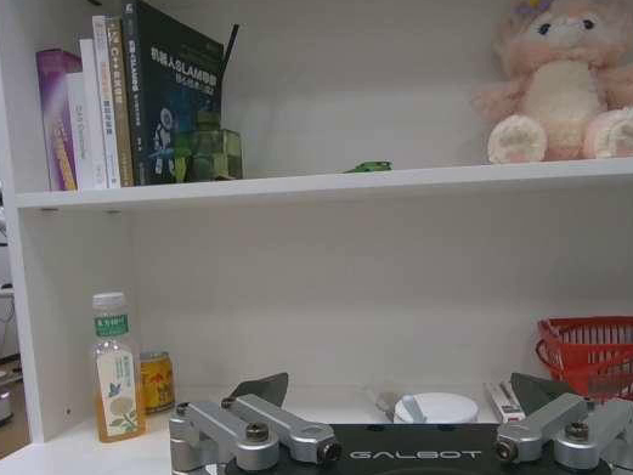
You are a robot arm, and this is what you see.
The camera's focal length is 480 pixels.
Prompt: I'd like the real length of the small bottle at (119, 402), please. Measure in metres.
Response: Somewhere around 0.205 metres.

